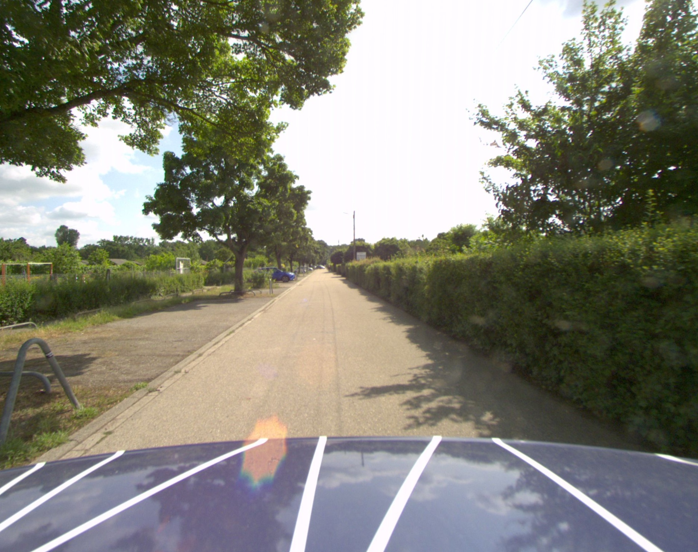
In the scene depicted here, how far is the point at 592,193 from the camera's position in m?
5.15

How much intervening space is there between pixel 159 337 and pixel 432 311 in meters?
6.80

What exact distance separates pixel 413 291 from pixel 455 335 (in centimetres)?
342

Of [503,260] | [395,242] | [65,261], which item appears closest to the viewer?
[503,260]

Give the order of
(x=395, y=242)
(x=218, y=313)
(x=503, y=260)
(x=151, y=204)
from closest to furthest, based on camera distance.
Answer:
(x=503, y=260), (x=218, y=313), (x=151, y=204), (x=395, y=242)

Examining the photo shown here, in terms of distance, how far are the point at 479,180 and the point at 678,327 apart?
167 inches

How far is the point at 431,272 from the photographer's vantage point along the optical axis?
334 inches

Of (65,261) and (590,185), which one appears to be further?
(65,261)

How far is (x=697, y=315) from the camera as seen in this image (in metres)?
2.73

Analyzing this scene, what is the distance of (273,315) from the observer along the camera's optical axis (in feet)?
37.7

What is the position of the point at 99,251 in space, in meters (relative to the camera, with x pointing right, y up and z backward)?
(-37.63, 3.70, -47.92)

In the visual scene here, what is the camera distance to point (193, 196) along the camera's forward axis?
582 inches

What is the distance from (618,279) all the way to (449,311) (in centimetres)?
431

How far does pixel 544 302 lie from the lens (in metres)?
4.24

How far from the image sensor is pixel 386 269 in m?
15.3

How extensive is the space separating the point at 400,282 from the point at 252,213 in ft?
23.5

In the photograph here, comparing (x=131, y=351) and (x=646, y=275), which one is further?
(x=131, y=351)

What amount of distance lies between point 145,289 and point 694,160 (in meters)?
19.2

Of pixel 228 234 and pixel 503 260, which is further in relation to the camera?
pixel 228 234

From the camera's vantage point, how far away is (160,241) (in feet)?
48.5

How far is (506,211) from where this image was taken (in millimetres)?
5903

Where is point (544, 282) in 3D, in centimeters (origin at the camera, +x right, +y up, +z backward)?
(227, -8, -416)

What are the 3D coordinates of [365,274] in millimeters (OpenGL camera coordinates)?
(983, 122, -22574)
